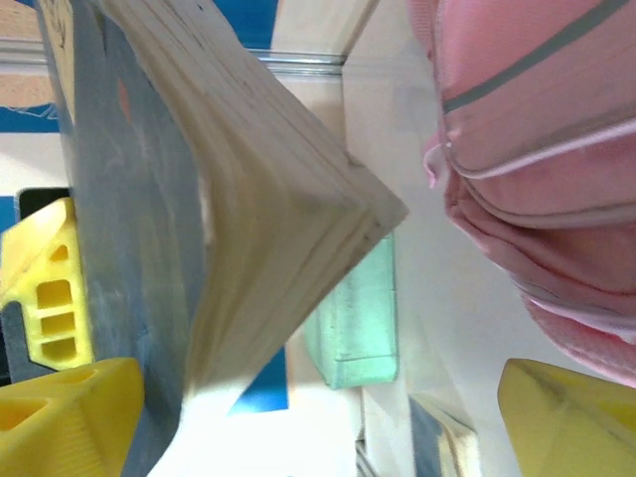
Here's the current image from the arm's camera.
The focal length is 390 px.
Input: I need to know which of the surface at column 477, row 212 and the surface at column 175, row 253 is farther from the camera.
Output: The surface at column 477, row 212.
Input: So how far away from us is the surface at column 374, row 277 in this picture? Roughly is fine.
Output: About 52 centimetres.
Input: Estimate, in the real 3D scene, the distance from the surface at column 219, row 198 to the surface at column 21, row 146. Roughly is fine.
Output: About 77 centimetres.
Input: The surface at column 219, row 198 vs the surface at column 21, row 146: is the first one farther from the camera? (Y/N)
Output: N.
Input: Roughly how far is the surface at column 175, row 253 from the surface at column 477, row 212 in the actual scene? Roughly is fine.
Output: About 20 centimetres.
Input: The surface at column 566, row 396 is how far from the camera? Roughly is fine.
Output: About 7 centimetres.
